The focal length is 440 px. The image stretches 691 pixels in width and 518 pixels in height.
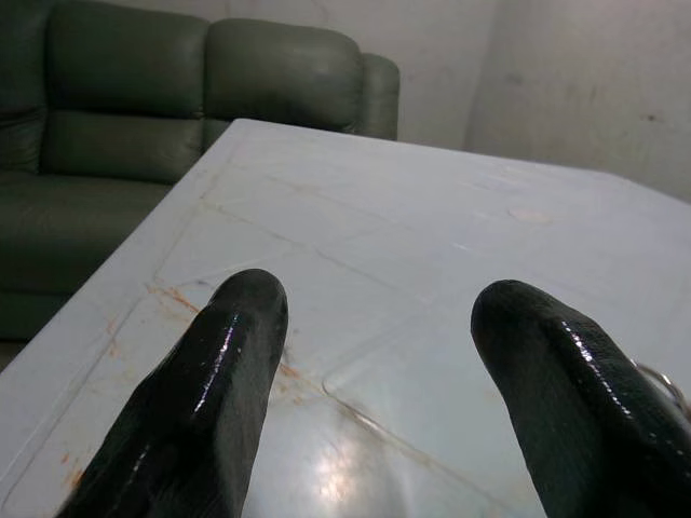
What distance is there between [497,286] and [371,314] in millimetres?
179

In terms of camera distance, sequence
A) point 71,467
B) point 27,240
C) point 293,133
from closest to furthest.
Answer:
point 71,467 < point 293,133 < point 27,240

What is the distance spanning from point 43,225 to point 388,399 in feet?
3.48

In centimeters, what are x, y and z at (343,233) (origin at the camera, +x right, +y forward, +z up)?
(-0.7, 38.9, 1.9)

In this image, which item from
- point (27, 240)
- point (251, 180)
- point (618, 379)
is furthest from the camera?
point (27, 240)

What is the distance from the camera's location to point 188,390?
0.06 meters

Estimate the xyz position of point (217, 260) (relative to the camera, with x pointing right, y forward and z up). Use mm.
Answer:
(-94, 310, -4)

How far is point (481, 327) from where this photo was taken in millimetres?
101

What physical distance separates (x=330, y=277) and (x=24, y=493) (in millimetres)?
201

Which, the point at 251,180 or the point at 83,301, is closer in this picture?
the point at 83,301

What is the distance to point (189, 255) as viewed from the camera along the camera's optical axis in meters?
0.31

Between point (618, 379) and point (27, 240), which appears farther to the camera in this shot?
point (27, 240)

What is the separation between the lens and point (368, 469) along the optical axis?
0.17 m

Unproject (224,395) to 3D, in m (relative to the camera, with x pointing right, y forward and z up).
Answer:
(-0.018, 0.063, -0.020)

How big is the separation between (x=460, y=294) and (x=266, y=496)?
0.20 meters

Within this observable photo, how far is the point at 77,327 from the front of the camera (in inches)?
8.77

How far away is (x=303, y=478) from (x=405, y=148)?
0.70 metres

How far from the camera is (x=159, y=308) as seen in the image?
248 mm

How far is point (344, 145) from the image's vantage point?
0.75m

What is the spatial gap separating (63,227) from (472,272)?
3.248 ft

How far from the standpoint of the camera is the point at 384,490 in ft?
0.54

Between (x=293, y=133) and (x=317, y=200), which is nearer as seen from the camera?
(x=317, y=200)

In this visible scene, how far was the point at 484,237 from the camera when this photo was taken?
0.43 m
